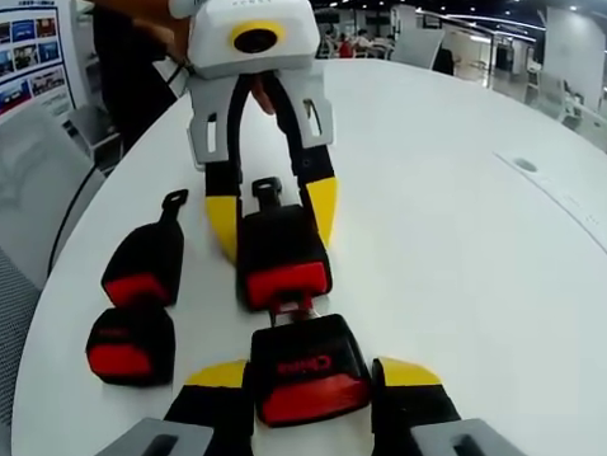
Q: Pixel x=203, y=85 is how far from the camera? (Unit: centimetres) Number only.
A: 14.7
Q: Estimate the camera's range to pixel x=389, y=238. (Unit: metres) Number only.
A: 0.195
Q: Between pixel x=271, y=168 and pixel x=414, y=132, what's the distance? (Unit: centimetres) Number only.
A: 23.4
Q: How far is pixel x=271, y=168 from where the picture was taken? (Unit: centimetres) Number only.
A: 30.2
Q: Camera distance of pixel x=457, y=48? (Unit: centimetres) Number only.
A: 409.7
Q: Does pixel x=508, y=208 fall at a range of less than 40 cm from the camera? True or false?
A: True.
